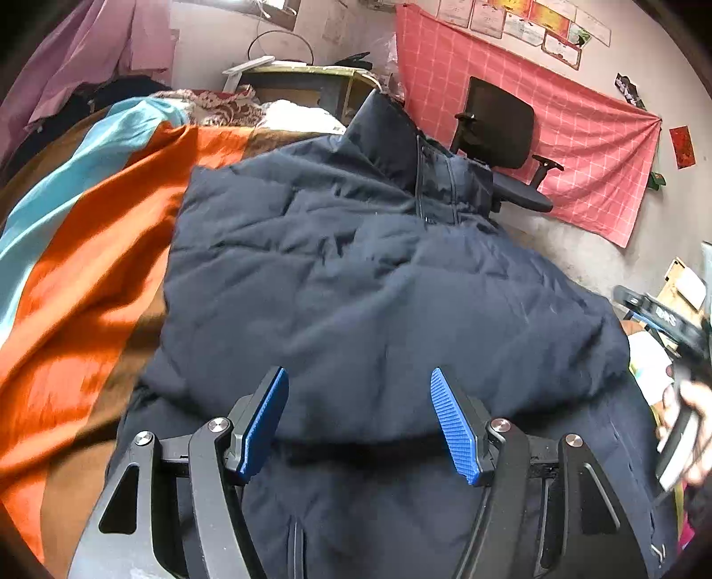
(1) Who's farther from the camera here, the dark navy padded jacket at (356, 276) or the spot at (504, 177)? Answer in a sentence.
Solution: In terms of distance to the camera, between the dark navy padded jacket at (356, 276) and the spot at (504, 177) the larger belongs to the spot at (504, 177).
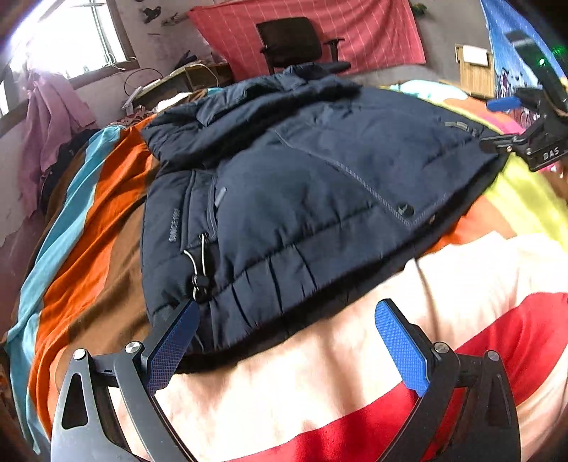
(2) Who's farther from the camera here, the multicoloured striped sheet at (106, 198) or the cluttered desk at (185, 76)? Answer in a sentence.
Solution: In terms of distance to the camera, between the multicoloured striped sheet at (106, 198) and the cluttered desk at (185, 76) the larger belongs to the cluttered desk.
